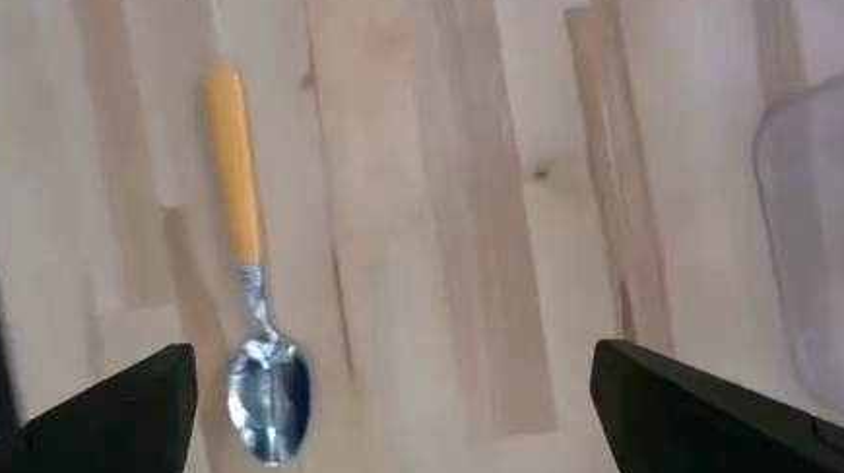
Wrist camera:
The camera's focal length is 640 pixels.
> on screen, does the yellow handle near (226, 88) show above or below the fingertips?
above
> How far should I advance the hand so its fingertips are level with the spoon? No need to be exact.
around 7 inches
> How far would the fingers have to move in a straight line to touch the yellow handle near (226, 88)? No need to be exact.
around 9 inches
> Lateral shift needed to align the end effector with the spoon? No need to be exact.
2 inches left
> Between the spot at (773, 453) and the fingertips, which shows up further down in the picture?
the spot at (773, 453)
